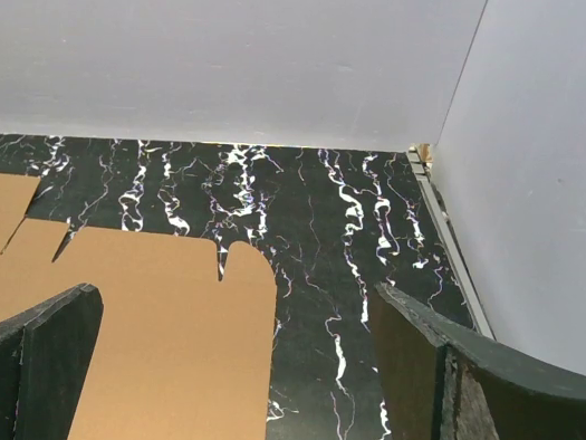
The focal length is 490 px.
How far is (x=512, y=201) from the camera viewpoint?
1.766 feet

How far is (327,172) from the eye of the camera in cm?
67.7

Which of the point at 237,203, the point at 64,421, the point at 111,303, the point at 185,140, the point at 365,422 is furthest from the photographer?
the point at 185,140

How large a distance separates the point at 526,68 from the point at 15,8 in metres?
0.605

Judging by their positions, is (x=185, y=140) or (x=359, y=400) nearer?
(x=359, y=400)

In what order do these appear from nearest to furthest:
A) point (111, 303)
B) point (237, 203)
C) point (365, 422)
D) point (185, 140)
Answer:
point (365, 422), point (111, 303), point (237, 203), point (185, 140)

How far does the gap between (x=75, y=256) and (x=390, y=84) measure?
1.547 ft

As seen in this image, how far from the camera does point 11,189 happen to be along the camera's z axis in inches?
22.68

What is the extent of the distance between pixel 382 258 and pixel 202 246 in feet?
0.676

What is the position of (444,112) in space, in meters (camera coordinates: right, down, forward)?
(0.217, -0.155, 0.722)

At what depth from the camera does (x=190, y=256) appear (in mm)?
530

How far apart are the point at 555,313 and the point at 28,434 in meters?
0.467

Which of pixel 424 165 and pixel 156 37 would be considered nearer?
pixel 156 37

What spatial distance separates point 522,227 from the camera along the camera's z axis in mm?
517

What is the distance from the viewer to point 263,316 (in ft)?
1.576

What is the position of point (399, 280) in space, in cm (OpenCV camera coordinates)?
(11.6, 6.7, 54.1)

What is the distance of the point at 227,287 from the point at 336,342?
0.411ft

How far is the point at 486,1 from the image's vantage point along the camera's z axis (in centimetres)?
62.6

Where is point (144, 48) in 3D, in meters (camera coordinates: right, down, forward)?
(-0.197, -0.226, 0.633)

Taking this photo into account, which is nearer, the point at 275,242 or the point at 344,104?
the point at 275,242

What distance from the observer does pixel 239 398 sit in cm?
41.1

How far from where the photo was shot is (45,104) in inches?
26.36

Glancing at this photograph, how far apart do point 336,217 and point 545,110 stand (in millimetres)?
247
